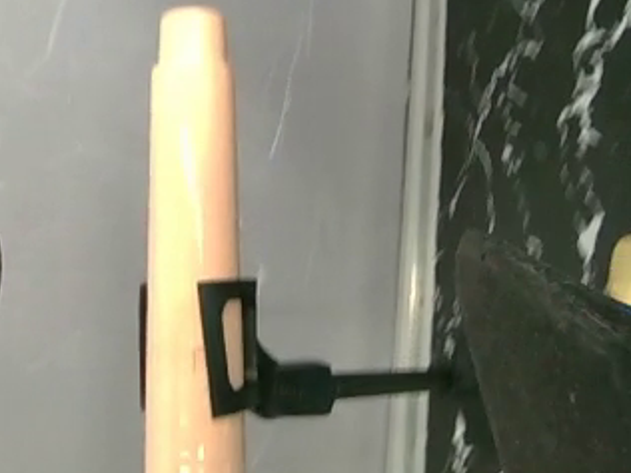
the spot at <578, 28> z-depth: 0.572 metres
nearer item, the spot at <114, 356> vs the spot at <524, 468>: The spot at <524, 468>
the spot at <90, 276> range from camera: 0.403 metres
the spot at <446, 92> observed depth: 0.624 metres
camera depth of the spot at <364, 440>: 0.623 metres
